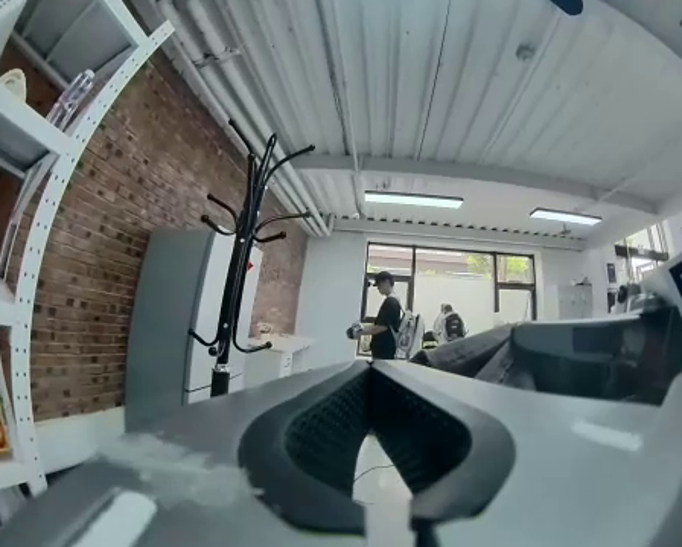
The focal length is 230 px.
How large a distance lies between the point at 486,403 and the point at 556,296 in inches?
207.39

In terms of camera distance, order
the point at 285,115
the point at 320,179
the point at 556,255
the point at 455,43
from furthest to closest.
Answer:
the point at 556,255
the point at 320,179
the point at 285,115
the point at 455,43

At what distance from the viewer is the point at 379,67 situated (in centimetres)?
126.2

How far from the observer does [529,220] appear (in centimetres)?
315.1

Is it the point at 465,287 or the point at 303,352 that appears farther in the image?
the point at 465,287

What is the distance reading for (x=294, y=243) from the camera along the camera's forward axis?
142.68 inches

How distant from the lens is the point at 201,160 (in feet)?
5.02

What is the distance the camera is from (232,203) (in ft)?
6.62

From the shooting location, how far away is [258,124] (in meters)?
1.53

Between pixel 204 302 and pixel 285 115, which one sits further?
pixel 285 115

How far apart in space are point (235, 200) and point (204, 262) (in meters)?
1.23

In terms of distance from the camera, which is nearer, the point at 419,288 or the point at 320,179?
the point at 320,179

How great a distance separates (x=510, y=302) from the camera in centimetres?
379.4

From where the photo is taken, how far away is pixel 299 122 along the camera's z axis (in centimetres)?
194.8

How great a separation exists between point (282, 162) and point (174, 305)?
92.6cm

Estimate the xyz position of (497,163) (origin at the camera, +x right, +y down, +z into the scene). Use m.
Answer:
(1.731, -1.183, 2.022)

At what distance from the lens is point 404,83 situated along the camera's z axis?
135.6cm

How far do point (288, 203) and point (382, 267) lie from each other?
213.6cm

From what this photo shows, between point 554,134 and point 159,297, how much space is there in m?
3.34

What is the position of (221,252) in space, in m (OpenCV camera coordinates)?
(-0.633, -0.101, 1.145)

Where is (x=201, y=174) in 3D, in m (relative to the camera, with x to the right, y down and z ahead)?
(-1.119, -0.752, 1.567)

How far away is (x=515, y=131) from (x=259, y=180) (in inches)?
90.52

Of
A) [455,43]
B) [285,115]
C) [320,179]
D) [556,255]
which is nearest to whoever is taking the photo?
[455,43]
